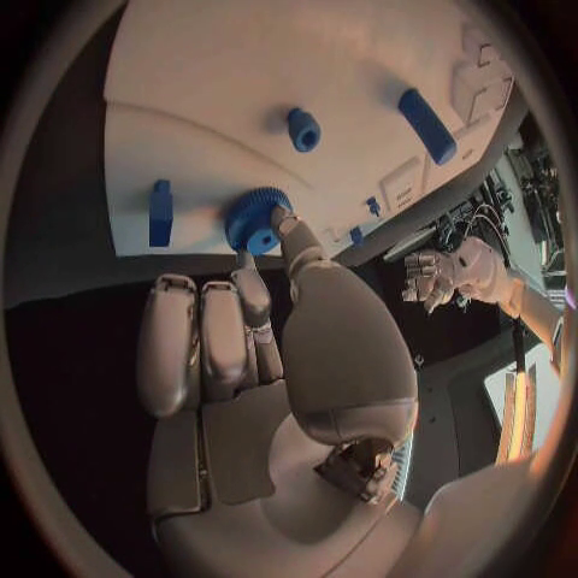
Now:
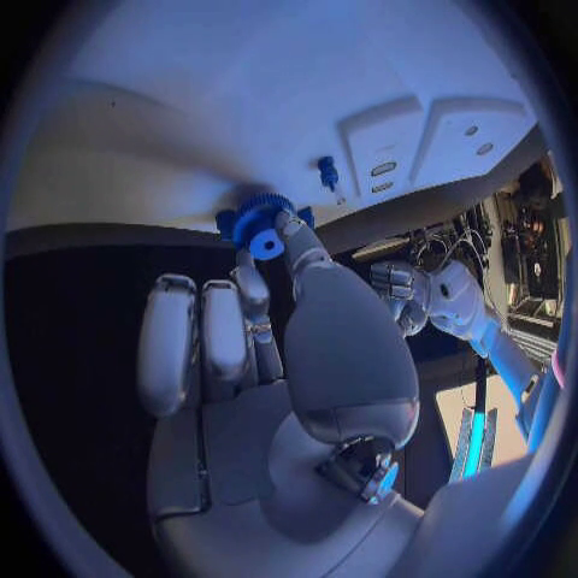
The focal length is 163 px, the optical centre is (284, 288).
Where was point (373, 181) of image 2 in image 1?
[399, 201]
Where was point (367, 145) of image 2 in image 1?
[394, 187]
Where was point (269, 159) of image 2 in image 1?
[343, 206]
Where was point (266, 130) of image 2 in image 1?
[346, 193]
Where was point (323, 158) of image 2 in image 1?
[369, 198]
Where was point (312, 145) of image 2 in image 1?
[365, 194]
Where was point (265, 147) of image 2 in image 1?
[343, 201]
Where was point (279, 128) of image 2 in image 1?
[352, 191]
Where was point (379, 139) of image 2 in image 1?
[400, 182]
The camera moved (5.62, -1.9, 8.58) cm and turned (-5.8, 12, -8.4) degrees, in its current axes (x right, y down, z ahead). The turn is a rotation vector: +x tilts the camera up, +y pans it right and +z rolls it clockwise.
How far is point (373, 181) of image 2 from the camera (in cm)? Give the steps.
Same point in image 1: (399, 201)
Lens distortion: too large to triangulate
Depth ≈ 13.2 cm
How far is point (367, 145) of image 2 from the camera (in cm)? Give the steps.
Same point in image 1: (394, 187)
Lens distortion: too large to triangulate
Depth ≈ 8.5 cm
